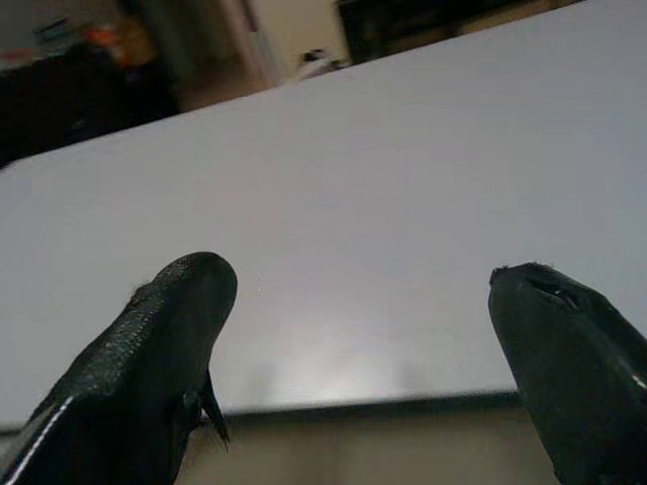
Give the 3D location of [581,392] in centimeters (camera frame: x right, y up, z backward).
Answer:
(4.3, -2.5, -6.9)

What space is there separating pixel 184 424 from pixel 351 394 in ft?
0.46

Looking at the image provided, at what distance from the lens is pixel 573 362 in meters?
0.07

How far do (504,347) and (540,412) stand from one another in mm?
18

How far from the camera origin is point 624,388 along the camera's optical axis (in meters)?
0.06

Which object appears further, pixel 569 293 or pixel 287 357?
pixel 287 357

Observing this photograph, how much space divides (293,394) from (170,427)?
148 mm

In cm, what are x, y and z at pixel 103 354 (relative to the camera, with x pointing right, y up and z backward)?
(-3.3, -1.7, -6.1)

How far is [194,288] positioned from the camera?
81mm

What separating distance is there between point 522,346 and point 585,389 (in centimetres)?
1.9

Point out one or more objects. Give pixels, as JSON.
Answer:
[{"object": "tabletop", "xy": [384, 152]}]

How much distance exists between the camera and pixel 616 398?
6.2cm

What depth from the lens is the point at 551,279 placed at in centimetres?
8.0

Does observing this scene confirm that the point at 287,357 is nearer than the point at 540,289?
No

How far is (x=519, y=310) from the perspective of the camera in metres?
0.09

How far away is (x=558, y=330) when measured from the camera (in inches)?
2.89

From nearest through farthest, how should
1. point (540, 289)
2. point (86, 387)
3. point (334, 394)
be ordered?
point (86, 387)
point (540, 289)
point (334, 394)

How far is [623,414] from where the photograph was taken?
61mm
